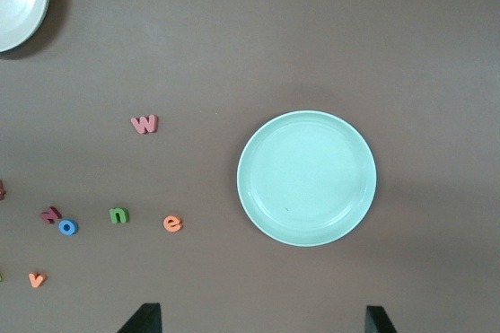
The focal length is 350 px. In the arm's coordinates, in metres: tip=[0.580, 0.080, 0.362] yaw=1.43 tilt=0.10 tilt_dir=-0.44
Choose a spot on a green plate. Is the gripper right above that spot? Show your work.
Green plate: pixel (305, 176)
Spot straight below the gripper: (286, 176)
Offset right in the picture: about 0.028 m
Offset up in the picture: about 0.000 m
Picture right, in the arm's axes = (cos(yaw), sin(yaw)) = (cos(1.43), sin(1.43)) = (0.140, 0.990)
Picture up, in the arm's axes = (-sin(yaw), cos(yaw)) = (-0.990, 0.140)
Move = offset right * picture right + offset up * picture up = 0.028 * (0.140, 0.990) + 0.000 * (-0.990, 0.140) = (0.004, 0.028) m
Goal = tip + move = (0.580, 0.080) + (0.004, 0.028) = (0.584, 0.108) m
Distance to move = sqrt(0.004^2 + 0.028^2) = 0.028 m
Lined up (within 0.02 m)? 0.028 >= 0.02, so no
